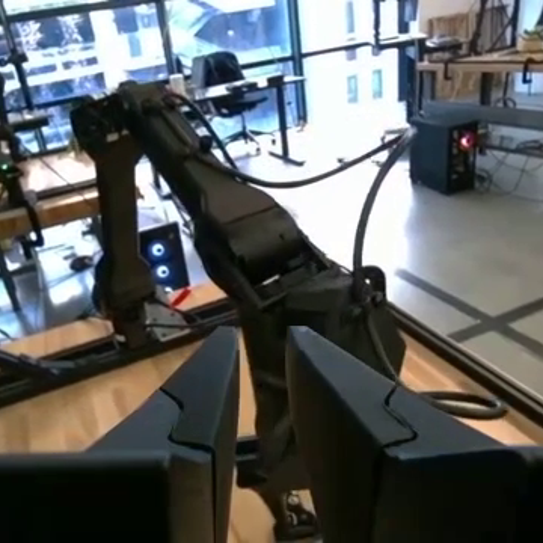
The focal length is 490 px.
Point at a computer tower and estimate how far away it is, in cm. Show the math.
Position in the image: (445, 141)
Edges: (441, 192), (444, 115)
Span in the image = sqrt((444 - 441)**2 + (192 - 115)**2) = 77 px
Physical span ~ 51.9 cm
Depth = focal length * physical span / span in the image = 490 * 51.9 / 77 = 330.3 cm
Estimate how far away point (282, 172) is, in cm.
434.8
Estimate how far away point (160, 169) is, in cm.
43.8
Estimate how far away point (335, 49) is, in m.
4.76
